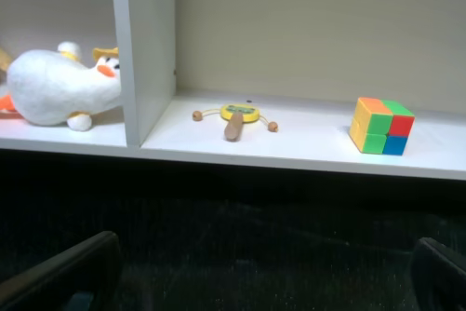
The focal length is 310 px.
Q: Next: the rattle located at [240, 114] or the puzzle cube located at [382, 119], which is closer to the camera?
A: The puzzle cube is closer.
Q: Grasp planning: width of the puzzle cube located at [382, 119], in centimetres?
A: I'd say 6.5 centimetres.
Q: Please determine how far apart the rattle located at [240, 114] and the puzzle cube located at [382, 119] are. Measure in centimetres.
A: About 16.6 centimetres apart.
